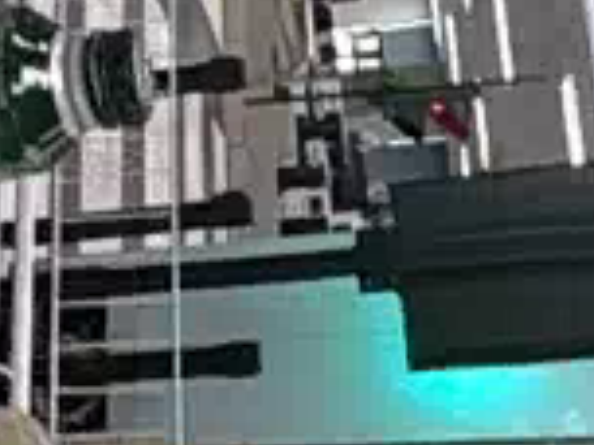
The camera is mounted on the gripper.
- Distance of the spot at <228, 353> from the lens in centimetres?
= 168
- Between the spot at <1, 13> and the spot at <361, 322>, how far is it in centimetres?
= 193
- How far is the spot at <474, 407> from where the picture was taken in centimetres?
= 212
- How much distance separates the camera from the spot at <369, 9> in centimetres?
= 938
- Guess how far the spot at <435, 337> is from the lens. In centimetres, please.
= 148
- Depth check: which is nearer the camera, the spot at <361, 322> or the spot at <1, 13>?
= spot at <1, 13>
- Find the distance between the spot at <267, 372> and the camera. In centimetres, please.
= 219
